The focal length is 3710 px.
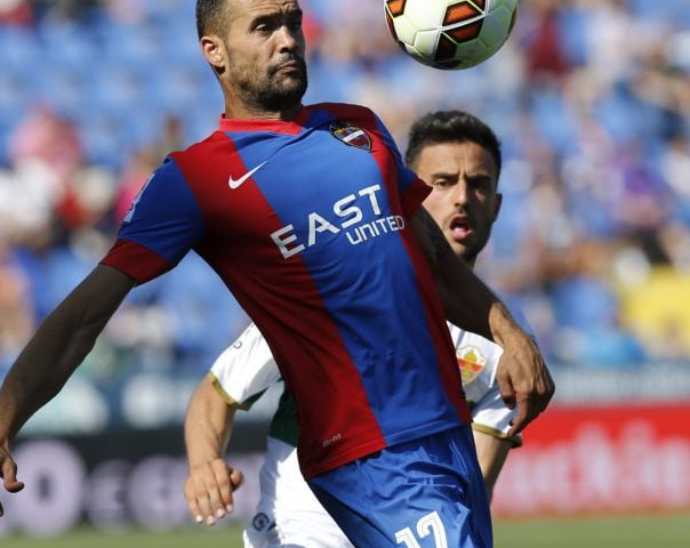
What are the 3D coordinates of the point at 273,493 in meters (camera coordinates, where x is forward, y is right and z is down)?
(12.04, -0.23, 0.71)

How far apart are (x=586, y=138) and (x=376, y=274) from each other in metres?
32.3

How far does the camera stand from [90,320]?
9701mm

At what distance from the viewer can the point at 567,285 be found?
38.9 m

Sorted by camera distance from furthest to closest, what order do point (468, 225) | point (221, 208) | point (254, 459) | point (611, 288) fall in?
point (611, 288), point (254, 459), point (468, 225), point (221, 208)

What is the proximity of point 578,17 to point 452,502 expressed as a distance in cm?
3684

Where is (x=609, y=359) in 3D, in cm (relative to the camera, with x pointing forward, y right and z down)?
(3607, 257, 83)

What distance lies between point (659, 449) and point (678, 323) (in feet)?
12.5

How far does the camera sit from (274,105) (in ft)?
33.7

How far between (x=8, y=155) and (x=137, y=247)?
2847cm

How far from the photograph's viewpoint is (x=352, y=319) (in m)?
9.98

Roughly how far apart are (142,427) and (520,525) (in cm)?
348

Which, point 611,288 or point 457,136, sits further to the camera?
point 611,288

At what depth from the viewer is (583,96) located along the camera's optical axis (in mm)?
43948

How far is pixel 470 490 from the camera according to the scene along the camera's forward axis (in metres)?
10.0

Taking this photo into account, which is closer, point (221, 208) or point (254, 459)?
point (221, 208)

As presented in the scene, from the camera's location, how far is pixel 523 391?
388 inches

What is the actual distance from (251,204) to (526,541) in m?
19.4

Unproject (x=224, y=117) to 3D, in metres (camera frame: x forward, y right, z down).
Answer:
(10.50, -0.34, -0.44)

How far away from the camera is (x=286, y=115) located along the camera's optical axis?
10330 millimetres

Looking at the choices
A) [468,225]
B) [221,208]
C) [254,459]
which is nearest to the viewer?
[221,208]

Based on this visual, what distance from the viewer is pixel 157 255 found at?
9.80 m
